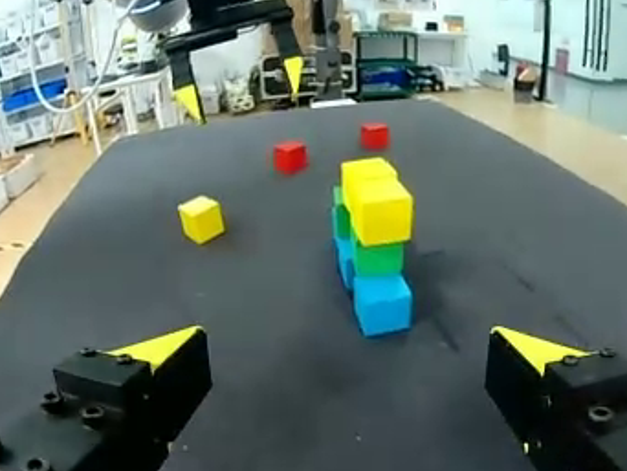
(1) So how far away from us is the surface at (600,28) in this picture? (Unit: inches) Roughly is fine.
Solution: About 102in.
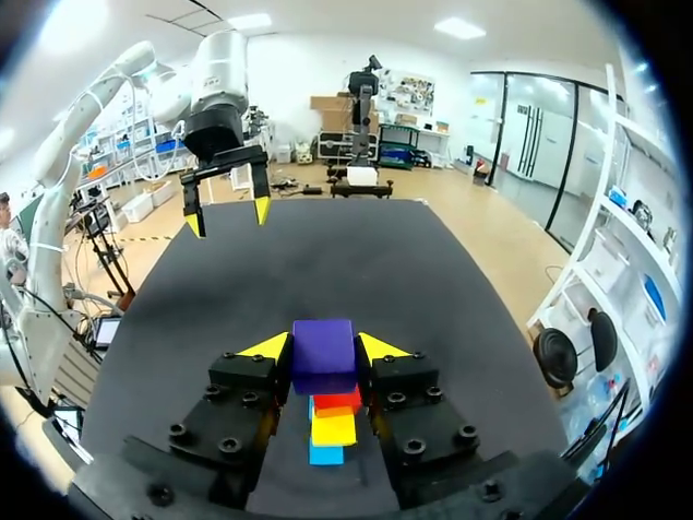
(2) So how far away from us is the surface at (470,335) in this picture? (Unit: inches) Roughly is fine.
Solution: About 12in.
